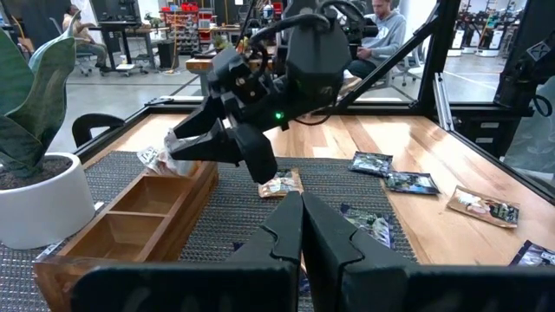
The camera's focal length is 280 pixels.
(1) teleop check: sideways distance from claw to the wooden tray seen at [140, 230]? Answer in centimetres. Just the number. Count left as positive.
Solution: 16.4
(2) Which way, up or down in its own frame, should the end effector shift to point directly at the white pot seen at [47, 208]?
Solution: down
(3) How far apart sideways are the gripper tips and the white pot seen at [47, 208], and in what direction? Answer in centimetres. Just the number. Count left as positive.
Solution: 26.3
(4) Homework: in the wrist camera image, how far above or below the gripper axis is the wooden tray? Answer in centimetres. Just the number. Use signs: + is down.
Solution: 12.3
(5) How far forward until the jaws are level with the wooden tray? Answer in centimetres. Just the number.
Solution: 16.5
